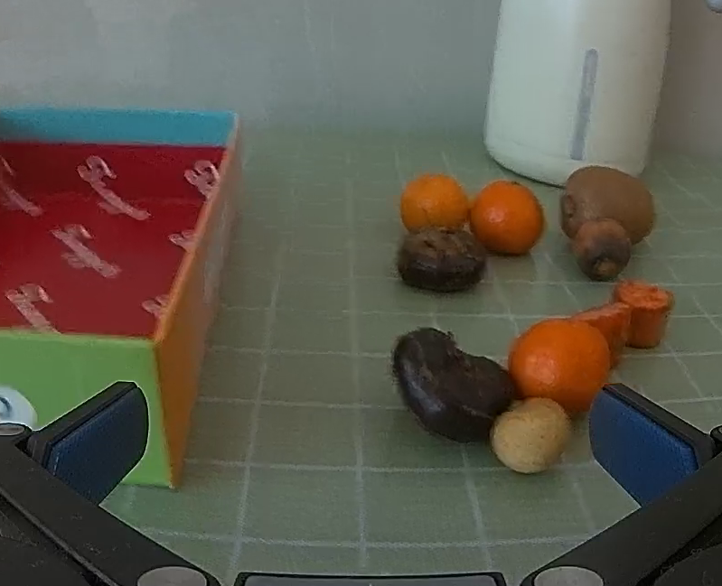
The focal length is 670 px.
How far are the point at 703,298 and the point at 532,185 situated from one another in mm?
168

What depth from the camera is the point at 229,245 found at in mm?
359

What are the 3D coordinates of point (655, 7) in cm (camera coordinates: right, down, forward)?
(20.8, -19.7, 41.2)

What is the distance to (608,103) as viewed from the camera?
432 millimetres

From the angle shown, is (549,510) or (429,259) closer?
(549,510)

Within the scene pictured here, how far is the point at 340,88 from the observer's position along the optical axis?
55.9 cm

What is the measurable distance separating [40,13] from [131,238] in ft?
1.044

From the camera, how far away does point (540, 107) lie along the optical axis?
0.447 metres

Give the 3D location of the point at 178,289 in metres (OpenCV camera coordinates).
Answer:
(-0.057, -0.001, 0.207)

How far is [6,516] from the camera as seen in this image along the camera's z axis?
0.257 feet

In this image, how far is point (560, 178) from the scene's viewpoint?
46.2 centimetres

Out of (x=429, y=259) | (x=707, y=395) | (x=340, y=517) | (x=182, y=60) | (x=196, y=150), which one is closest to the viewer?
(x=340, y=517)

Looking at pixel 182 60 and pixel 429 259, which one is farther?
pixel 182 60

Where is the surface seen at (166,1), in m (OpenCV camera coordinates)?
(-0.167, -0.245, 0.521)

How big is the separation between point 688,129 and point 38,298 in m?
0.561

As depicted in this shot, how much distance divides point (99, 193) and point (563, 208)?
0.922 feet

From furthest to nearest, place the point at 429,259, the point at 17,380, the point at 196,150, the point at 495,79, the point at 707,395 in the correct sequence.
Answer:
the point at 495,79
the point at 196,150
the point at 429,259
the point at 707,395
the point at 17,380

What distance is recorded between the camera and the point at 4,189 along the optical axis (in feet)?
1.274

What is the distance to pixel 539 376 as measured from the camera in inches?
9.45

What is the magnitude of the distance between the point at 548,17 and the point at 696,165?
225 mm

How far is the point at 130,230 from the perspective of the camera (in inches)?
14.32

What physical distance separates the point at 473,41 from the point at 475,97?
50 mm

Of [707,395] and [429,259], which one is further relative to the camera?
[429,259]
